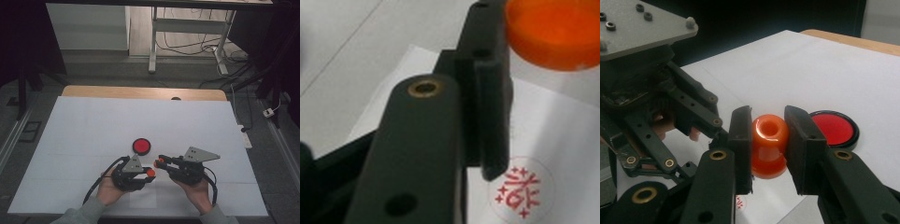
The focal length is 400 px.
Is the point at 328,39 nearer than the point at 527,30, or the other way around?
the point at 527,30

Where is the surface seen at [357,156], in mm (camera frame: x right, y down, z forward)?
(-15, 7, 74)

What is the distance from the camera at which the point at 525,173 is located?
0.476 ft

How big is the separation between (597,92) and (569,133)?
0.070 feet

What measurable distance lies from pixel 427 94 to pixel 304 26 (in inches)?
5.22

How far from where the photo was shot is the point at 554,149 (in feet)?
0.48

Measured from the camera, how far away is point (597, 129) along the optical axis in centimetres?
14.8

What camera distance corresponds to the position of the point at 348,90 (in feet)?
0.56

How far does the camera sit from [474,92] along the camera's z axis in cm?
7.3

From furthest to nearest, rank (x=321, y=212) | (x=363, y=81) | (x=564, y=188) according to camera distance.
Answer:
(x=363, y=81), (x=564, y=188), (x=321, y=212)

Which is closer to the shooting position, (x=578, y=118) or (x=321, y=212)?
(x=321, y=212)

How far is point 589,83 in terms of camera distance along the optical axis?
15.6 cm

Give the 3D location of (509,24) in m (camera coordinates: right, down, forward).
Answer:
(0.012, -0.018, 0.082)

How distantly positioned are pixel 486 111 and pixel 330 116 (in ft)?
0.35

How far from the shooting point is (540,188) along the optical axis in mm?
142

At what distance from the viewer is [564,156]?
14.5 cm

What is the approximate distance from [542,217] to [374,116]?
0.242ft

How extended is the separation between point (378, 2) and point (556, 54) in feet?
0.43

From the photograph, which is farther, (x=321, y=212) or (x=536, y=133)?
(x=536, y=133)

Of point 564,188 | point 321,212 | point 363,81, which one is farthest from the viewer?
point 363,81

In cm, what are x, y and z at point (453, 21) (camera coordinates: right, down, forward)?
(0.2, -4.0, 17.8)

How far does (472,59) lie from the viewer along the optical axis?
0.07 m
